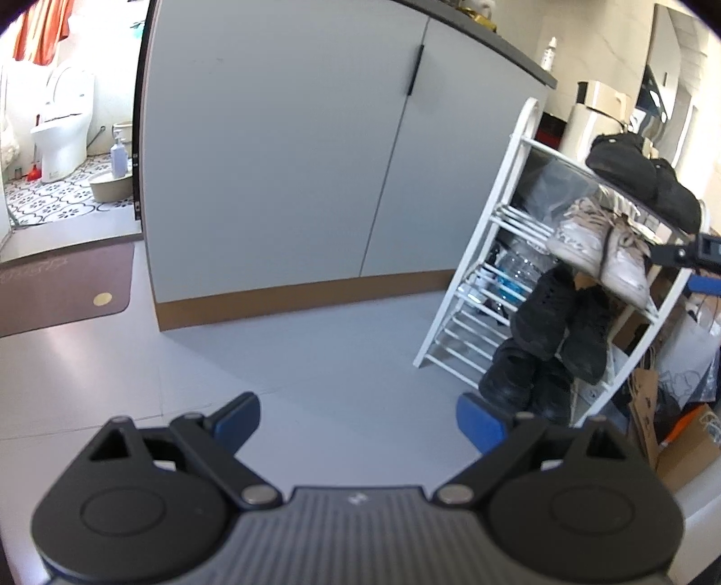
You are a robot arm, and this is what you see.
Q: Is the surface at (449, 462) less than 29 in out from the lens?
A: Yep.
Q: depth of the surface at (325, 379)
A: 683 mm.
